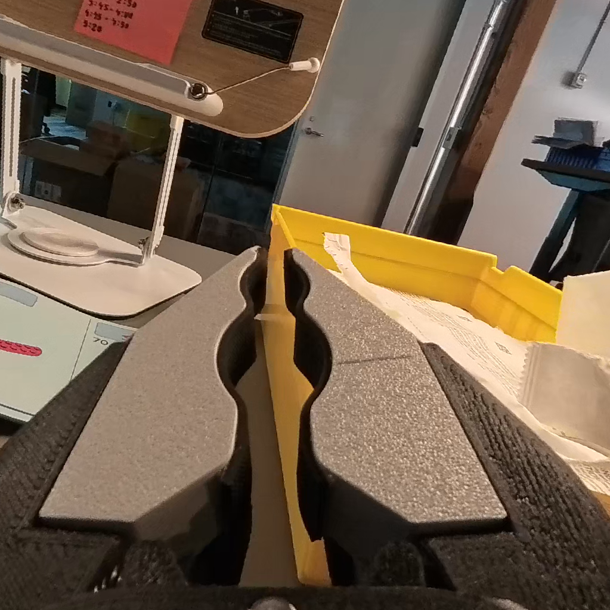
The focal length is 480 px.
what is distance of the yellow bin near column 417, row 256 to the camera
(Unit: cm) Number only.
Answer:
43.3
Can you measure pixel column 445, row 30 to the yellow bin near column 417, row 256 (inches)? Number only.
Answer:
160.7
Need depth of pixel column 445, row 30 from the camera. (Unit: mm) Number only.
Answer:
3780
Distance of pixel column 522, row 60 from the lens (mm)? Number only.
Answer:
2595
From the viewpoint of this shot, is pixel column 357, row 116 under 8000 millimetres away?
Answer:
yes
